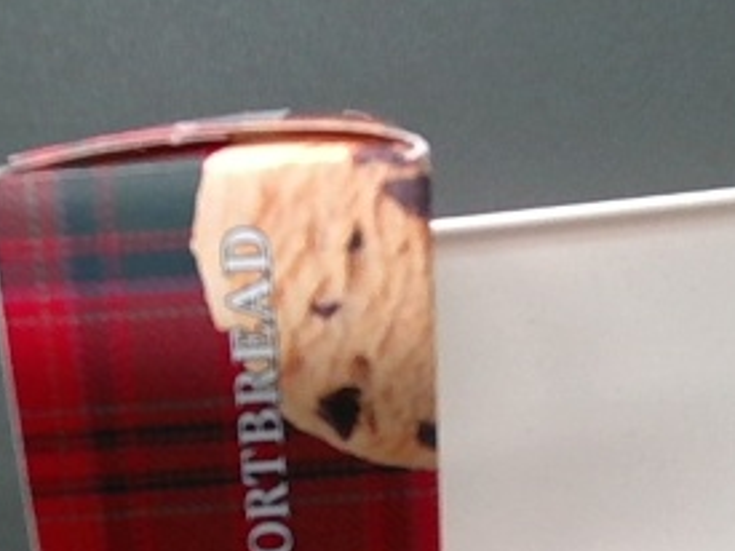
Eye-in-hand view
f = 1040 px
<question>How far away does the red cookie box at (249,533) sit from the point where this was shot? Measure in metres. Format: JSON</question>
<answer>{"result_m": 0.104}</answer>
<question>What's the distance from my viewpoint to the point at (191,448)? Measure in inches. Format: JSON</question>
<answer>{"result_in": 4.1}</answer>
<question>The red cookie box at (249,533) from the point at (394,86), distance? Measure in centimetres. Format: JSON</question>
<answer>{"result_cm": 17.1}</answer>
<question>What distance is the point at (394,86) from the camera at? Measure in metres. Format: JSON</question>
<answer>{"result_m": 0.258}</answer>
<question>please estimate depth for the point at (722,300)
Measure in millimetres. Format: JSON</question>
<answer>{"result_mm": 262}</answer>
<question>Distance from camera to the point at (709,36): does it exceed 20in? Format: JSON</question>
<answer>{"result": false}</answer>
